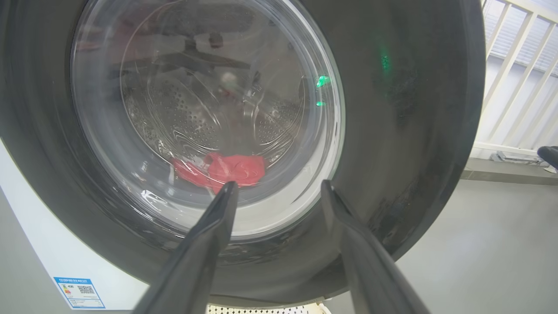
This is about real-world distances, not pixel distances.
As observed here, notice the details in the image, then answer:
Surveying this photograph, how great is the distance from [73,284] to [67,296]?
0.168 ft

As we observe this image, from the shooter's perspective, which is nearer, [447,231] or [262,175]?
[262,175]

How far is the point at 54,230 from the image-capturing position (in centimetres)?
33.2

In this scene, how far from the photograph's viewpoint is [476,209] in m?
1.13

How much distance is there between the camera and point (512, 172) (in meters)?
1.43

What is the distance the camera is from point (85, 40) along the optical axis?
229 millimetres

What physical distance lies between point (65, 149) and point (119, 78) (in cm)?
11.4

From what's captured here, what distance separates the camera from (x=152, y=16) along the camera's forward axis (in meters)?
0.24

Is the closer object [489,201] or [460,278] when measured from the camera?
[460,278]

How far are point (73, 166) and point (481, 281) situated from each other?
1.15 metres

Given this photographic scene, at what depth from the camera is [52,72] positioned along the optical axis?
0.21 m

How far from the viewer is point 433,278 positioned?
0.69 metres

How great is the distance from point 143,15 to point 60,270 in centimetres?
47.7

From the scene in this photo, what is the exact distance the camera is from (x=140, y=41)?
0.25 meters

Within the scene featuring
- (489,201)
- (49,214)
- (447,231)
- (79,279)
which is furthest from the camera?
(489,201)

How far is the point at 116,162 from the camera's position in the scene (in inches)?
12.08

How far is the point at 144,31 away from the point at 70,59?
8.7cm

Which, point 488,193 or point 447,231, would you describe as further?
point 488,193

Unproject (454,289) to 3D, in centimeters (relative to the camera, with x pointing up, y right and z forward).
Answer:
(-39.7, 57.4, 66.4)

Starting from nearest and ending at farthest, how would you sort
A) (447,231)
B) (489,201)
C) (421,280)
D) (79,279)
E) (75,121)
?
(75,121)
(79,279)
(421,280)
(447,231)
(489,201)

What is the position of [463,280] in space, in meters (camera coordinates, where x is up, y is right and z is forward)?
(-0.387, 0.633, 0.699)

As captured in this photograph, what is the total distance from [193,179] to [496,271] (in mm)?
1104

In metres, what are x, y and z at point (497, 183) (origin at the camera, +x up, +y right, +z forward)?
(-0.108, 1.565, 1.447)
